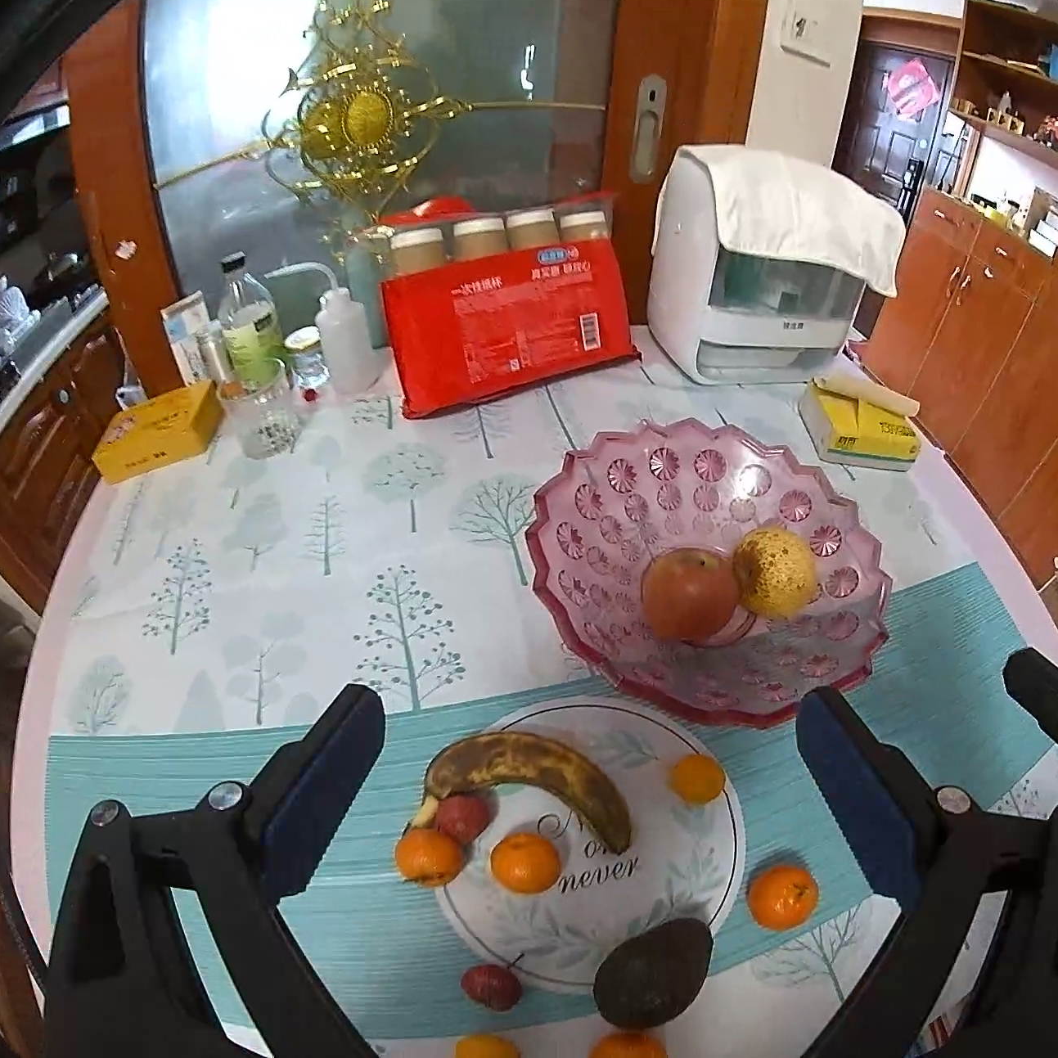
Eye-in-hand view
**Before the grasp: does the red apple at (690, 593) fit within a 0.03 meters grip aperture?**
Nope

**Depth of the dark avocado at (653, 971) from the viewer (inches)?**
7.7 inches

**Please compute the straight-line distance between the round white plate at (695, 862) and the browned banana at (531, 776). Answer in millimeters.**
122 millimeters

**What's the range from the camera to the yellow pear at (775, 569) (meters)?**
0.347 meters

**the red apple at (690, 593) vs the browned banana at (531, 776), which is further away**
The red apple

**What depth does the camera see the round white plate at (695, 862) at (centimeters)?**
27.5 centimeters

